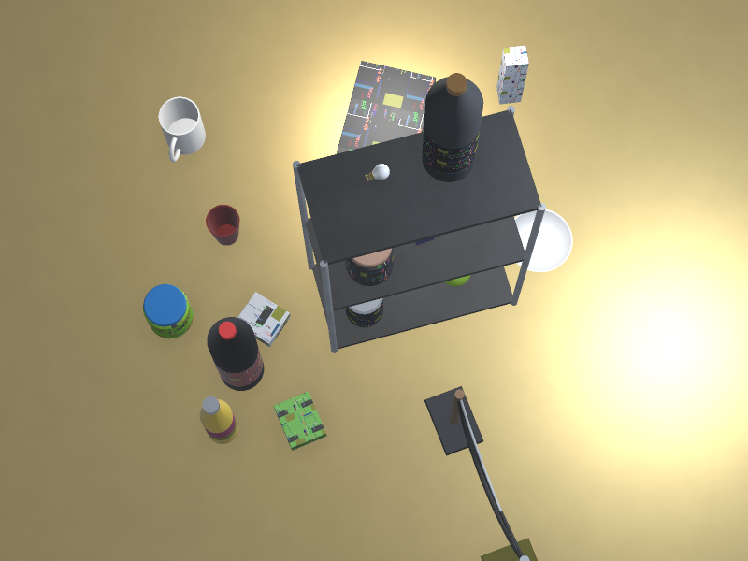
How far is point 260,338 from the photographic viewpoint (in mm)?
3168

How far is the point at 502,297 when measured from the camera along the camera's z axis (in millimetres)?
3205

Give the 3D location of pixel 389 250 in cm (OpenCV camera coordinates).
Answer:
(2.7, -5.2, 280.2)

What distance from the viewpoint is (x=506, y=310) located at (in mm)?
3210

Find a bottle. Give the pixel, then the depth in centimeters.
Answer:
(218,421), 298.2 centimeters

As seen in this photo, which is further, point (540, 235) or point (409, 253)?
point (540, 235)

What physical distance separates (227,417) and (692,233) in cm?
100.6

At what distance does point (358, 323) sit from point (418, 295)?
0.138 metres

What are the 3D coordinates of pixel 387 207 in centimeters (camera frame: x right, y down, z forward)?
(2.2, -12.0, 264.9)

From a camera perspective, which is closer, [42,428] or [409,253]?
[409,253]

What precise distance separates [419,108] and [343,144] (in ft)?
0.557

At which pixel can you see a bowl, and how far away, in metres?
(548,241), 3.245 metres

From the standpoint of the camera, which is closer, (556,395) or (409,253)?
(409,253)

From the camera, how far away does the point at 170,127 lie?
10.885 feet

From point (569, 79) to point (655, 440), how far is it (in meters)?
0.769

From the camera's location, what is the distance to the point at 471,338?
3.195 meters

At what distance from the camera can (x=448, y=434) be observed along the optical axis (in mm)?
3127

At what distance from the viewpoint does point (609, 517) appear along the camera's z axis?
10.157 ft

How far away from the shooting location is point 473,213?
8.678ft
